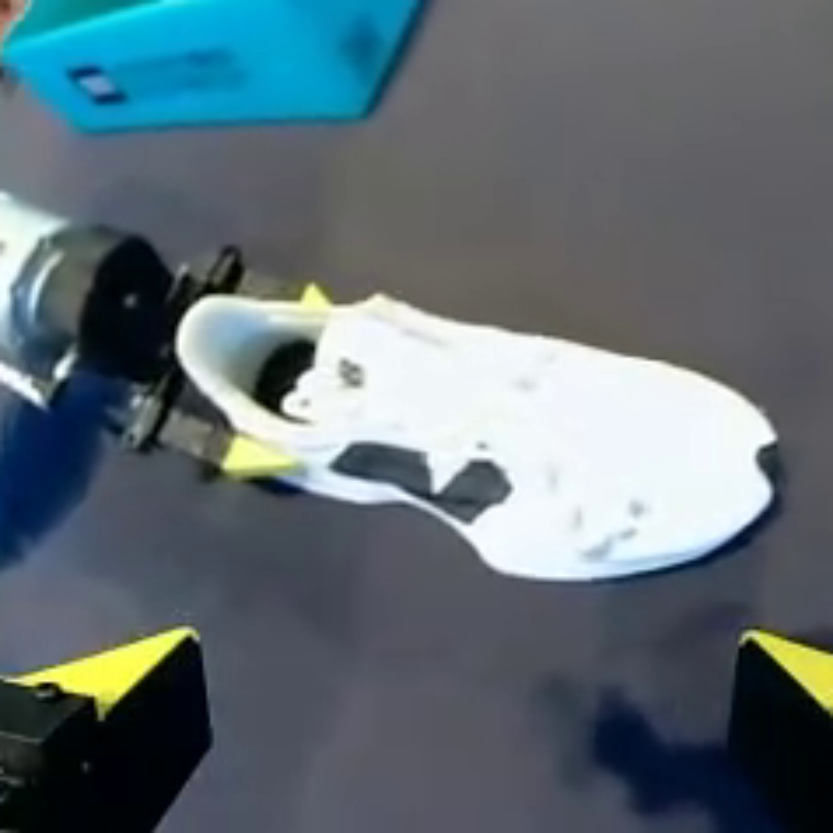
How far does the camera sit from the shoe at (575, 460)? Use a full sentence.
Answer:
The depth at the shoe at (575, 460) is 30.7 cm.
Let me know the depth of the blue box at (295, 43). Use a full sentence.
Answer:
The blue box at (295, 43) has a depth from the camera of 45.9 cm.
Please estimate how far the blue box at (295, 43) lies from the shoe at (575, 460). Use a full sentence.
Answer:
Going straight from the blue box at (295, 43) to the shoe at (575, 460) covers 34.6 cm.
